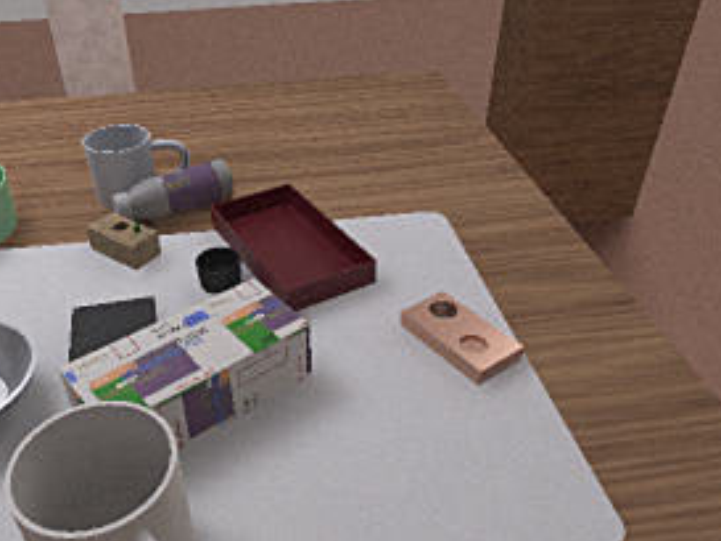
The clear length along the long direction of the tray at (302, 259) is 164 mm.
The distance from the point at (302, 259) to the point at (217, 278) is 92 mm.
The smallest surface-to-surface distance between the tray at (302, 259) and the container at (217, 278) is 11 mm.
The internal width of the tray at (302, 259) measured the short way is 88 mm.
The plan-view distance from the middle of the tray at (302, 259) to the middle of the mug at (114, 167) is 222 mm.
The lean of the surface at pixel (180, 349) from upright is 90°.
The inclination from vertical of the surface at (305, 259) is 90°.
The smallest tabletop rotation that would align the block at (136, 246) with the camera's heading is 59°.
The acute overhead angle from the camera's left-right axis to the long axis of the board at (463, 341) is 51°.
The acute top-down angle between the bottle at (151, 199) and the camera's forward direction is 55°.
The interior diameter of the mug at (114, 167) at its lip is 67 mm.
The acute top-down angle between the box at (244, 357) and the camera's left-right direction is 42°.
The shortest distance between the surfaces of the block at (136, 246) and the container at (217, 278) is 59 mm.
